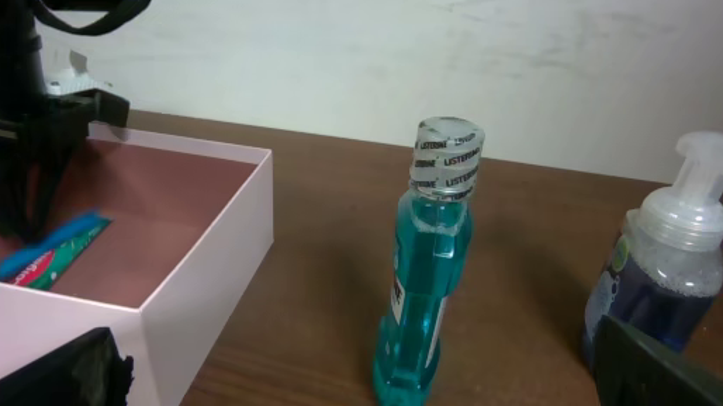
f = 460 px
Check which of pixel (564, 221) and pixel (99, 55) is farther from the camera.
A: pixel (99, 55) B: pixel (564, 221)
A
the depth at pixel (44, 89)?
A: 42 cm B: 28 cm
B
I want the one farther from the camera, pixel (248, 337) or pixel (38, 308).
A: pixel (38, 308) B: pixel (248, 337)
B
